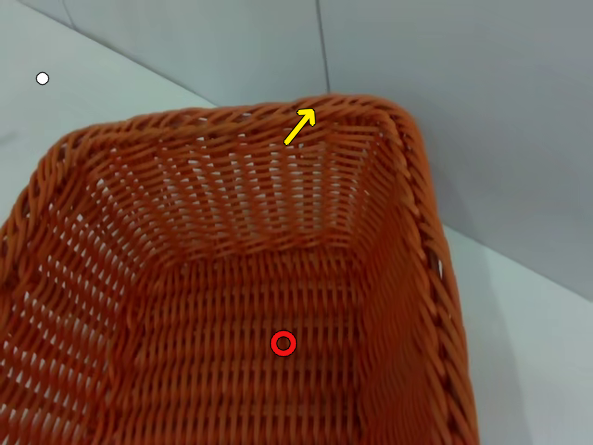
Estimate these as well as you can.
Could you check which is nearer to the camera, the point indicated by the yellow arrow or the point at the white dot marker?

The point indicated by the yellow arrow

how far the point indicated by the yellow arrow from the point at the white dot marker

409 mm

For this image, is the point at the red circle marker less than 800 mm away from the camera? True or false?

True

